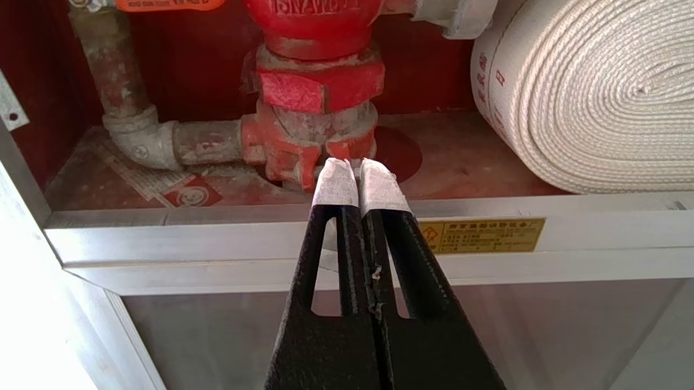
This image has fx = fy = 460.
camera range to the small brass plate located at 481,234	13.4 inches
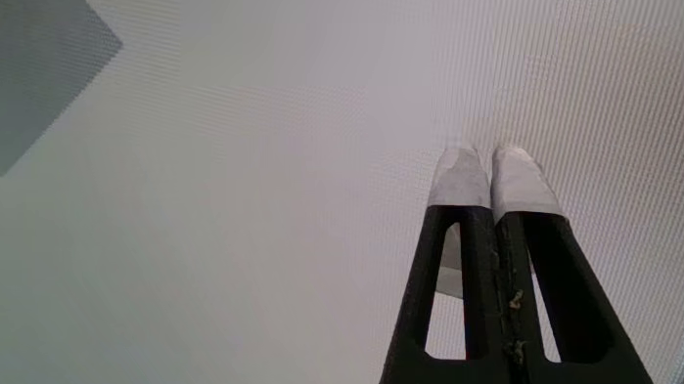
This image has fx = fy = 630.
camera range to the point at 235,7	7.6 inches
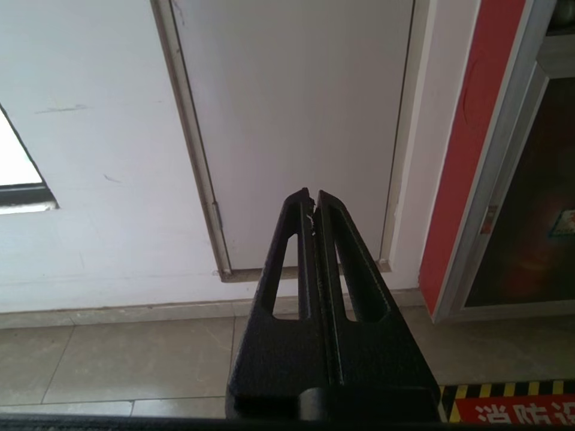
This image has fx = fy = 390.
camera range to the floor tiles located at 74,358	53.7 inches
